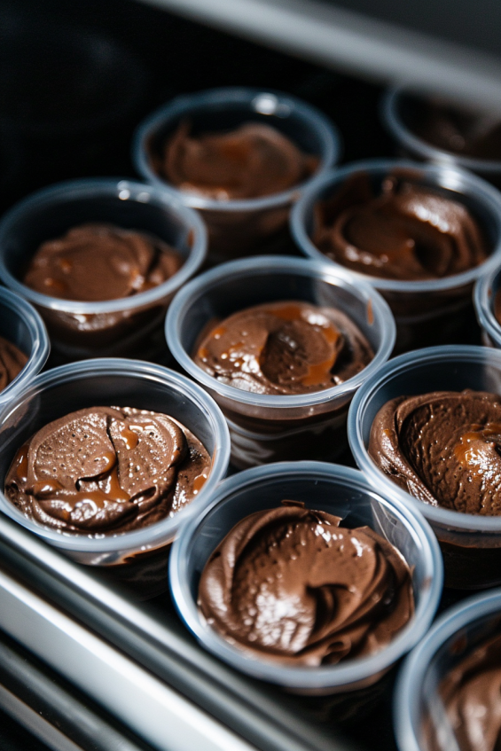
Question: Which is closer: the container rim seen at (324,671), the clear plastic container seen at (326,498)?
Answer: container rim

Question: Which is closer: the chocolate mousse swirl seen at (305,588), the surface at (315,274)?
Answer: chocolate mousse swirl seen at (305,588)

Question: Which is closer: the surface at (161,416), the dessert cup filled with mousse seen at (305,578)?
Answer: dessert cup filled with mousse seen at (305,578)

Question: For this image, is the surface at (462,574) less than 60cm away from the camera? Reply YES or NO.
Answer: YES

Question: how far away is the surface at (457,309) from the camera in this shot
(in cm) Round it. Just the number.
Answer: 38

